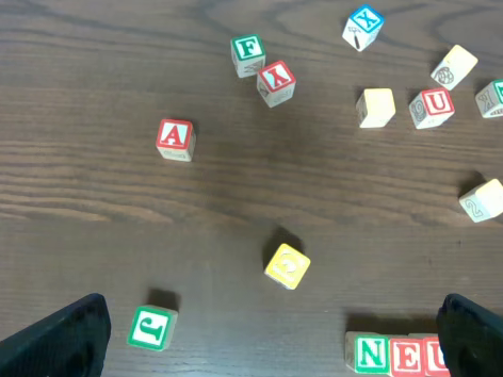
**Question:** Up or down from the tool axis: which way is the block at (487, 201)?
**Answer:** down

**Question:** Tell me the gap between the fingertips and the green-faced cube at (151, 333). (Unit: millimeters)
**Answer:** 226 millimeters

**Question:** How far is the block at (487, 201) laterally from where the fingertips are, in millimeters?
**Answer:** right: 211 millimeters

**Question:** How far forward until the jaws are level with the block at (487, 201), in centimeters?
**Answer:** 22.6 centimeters

